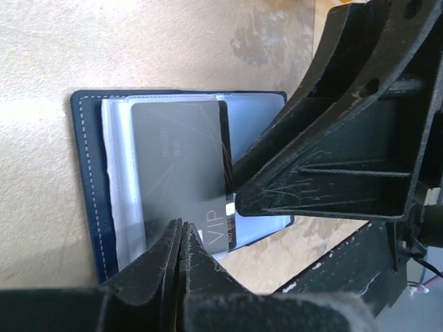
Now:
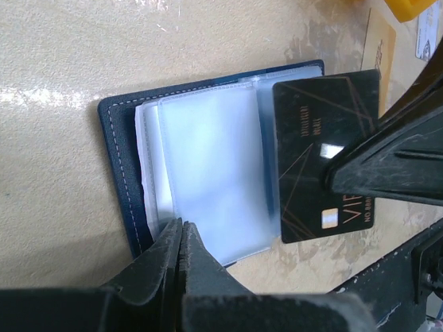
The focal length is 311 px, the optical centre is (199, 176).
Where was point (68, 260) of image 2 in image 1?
[31, 262]
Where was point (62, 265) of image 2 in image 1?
[25, 267]
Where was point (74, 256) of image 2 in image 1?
[36, 257]
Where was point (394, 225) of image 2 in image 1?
hidden
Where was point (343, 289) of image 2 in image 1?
[319, 264]
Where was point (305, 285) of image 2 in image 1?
[280, 264]
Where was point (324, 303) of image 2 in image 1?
on the gripper
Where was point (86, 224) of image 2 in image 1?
[45, 226]
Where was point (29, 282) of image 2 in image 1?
out of view
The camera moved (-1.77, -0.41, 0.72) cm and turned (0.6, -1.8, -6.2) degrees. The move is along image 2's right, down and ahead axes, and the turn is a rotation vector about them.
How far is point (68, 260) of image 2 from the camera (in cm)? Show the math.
Match in image 1: (31, 262)
Lens distortion: small
With the camera's turn undone = (31, 262) rotated by (-0.6, 1.8, 6.2) degrees = (35, 246)
Parallax in x = 35 - 68 = -33 px
Pixels from centre = 35 - 199 = -164 px
Depth = (focal length * move right - pixels from centre * move ahead) / parallax = (311 * (-1.77) - (-164) * 0.72) / (-33) = (-550.47 - (-118.08)) / (-33) = -432.39 / (-33) = 13.1 cm
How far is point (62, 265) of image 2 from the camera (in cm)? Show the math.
Match in image 1: (25, 267)
Lens distortion: small
With the camera's turn undone = (25, 267) rotated by (-0.6, 1.8, 6.2) degrees = (28, 250)
Parallax in x = 28 - 62 = -34 px
Pixels from centre = 28 - 199 = -171 px
Depth = (focal length * move right - pixels from centre * move ahead) / parallax = (311 * (-1.77) - (-171) * 0.72) / (-34) = (-550.47 - (-123.12)) / (-34) = -427.35 / (-34) = 12.6 cm
